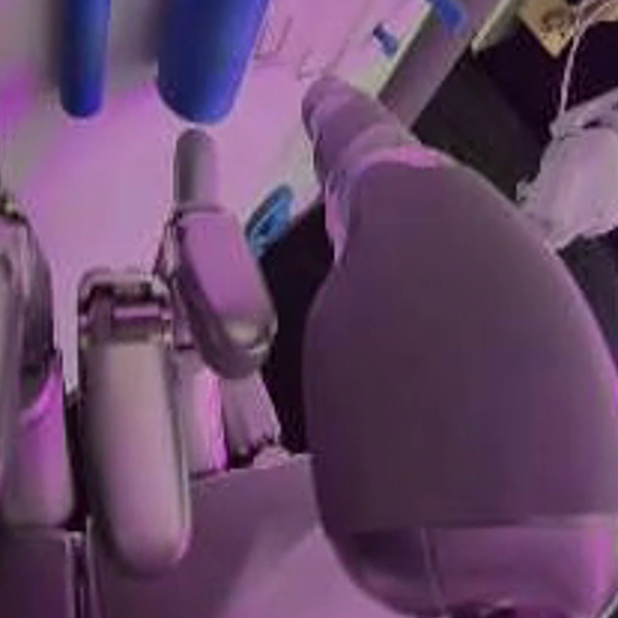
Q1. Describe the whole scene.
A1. A robotic hand with jointed metallic fingers and a large smooth grey part fills much of the view, under a purple-pink light. Beyond it is a pale surface with blue rounded objects at the top. A dark area and some crumpled whitish material are on the right.

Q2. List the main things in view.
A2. Robotic fingers, blue rounded objects, a pale surface, whitish crumpled material

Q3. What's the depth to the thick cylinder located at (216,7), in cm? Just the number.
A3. 10.0

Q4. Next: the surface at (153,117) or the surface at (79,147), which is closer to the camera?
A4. surface at (79,147)

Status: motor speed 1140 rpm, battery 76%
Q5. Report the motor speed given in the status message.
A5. 1140 rpm

